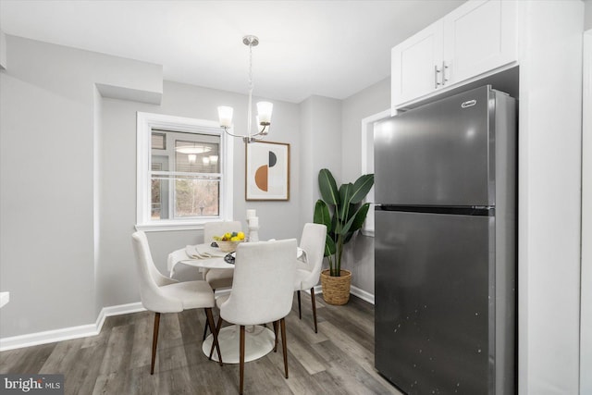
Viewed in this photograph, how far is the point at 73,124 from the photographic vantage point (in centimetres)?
259

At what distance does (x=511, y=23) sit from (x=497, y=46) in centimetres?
11

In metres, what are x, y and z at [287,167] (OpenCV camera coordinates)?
(-0.12, -0.40, 3.95)

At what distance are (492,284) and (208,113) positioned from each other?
3.23 meters

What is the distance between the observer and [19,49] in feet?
7.92

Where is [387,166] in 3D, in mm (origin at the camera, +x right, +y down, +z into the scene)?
(602, -208, 1933)

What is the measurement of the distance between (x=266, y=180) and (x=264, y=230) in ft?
2.15

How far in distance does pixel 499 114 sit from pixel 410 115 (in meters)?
0.47

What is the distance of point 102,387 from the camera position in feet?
6.22

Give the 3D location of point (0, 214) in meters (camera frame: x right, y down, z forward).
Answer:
(-2.40, 0.14, 2.38)

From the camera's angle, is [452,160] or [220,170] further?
[220,170]

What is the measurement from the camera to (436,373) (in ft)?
5.32

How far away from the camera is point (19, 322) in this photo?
7.98 ft

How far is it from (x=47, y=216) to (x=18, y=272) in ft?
1.65

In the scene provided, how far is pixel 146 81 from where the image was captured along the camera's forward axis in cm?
285

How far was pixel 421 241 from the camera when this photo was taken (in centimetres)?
169

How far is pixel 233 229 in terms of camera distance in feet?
10.9

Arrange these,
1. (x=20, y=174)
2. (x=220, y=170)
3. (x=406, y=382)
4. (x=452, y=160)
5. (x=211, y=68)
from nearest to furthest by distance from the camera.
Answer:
1. (x=452, y=160)
2. (x=406, y=382)
3. (x=20, y=174)
4. (x=211, y=68)
5. (x=220, y=170)

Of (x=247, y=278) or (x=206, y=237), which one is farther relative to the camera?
(x=206, y=237)

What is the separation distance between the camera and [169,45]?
256 cm

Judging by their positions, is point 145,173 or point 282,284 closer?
point 282,284

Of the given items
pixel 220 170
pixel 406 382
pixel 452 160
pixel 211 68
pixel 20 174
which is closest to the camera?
pixel 452 160

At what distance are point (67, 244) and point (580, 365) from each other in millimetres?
3774
